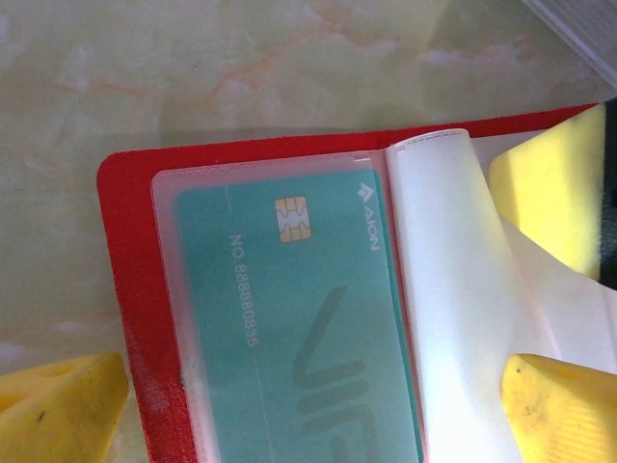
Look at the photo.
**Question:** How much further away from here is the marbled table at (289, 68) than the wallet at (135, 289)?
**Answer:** approx. 0.8 inches

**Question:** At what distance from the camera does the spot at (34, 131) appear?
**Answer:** approx. 3.8 inches

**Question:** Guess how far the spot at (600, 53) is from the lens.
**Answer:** approx. 5.3 inches

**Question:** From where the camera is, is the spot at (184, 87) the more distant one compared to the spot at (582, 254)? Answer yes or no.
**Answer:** yes

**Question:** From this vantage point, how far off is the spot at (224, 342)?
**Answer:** approx. 3.6 inches

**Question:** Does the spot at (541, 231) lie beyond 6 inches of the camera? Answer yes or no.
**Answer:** no

